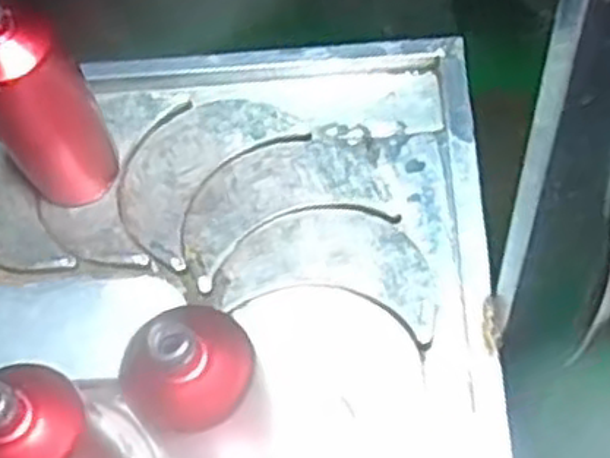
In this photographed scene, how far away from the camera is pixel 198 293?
2.490 ft

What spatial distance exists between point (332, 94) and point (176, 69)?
146mm

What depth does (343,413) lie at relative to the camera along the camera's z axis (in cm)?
70.2

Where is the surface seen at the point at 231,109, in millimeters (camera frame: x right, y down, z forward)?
(-66, -107, 856)

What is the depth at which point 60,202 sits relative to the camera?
2.652 feet

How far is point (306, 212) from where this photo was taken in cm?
79.0

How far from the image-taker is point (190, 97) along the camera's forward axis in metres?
0.86

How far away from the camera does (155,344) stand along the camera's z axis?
515 mm

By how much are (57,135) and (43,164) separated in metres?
0.03

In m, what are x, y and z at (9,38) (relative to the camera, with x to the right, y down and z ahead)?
(-0.215, -0.137, 0.691)

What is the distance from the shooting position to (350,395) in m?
0.71

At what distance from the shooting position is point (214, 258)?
774 millimetres

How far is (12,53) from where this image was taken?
69.7cm

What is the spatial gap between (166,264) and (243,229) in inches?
2.78

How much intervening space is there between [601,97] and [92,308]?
45.4 centimetres

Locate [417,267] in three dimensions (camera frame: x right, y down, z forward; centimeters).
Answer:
(9.0, 3.1, 74.5)

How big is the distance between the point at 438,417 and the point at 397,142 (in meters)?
0.26

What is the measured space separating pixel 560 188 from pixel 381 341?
245mm
